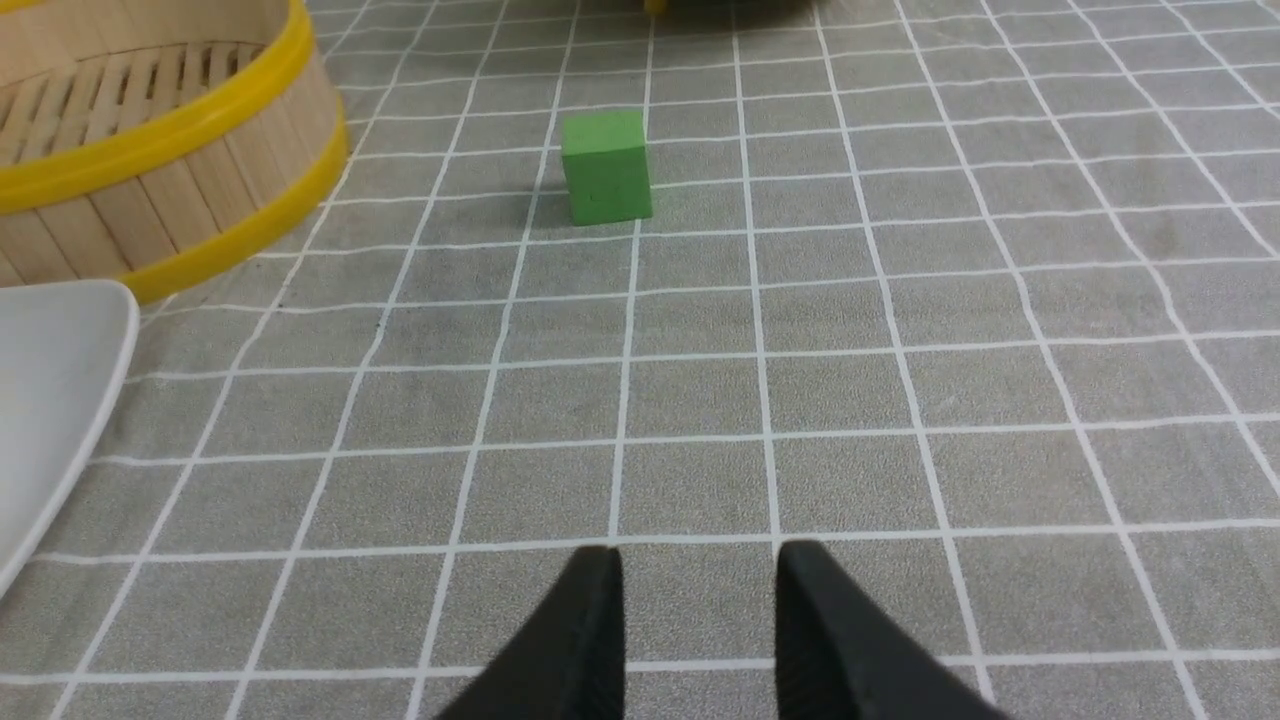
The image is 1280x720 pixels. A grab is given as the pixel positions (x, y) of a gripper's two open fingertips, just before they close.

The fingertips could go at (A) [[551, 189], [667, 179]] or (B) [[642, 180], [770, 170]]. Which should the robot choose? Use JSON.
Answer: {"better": "A", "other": "finger_hits_object"}

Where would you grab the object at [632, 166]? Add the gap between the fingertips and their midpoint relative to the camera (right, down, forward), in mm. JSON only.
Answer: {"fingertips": [[545, 192], [673, 179]], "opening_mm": 56, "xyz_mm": [-22, -84, 396]}

